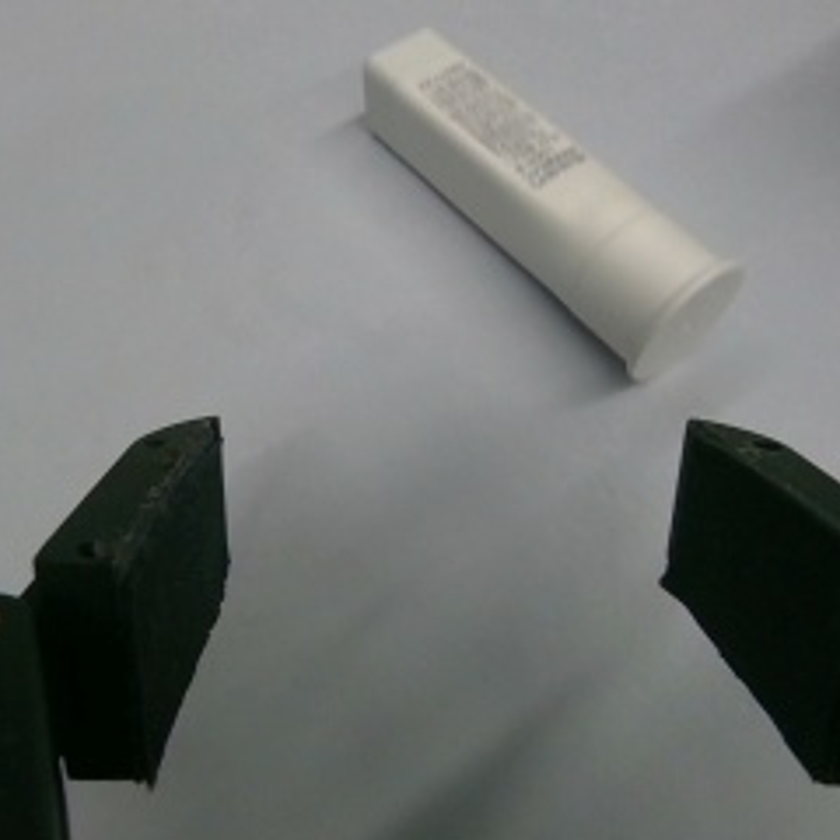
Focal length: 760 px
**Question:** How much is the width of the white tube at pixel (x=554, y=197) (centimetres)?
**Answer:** 2.4 cm

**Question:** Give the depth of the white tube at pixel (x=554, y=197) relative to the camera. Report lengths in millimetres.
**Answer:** 143 mm

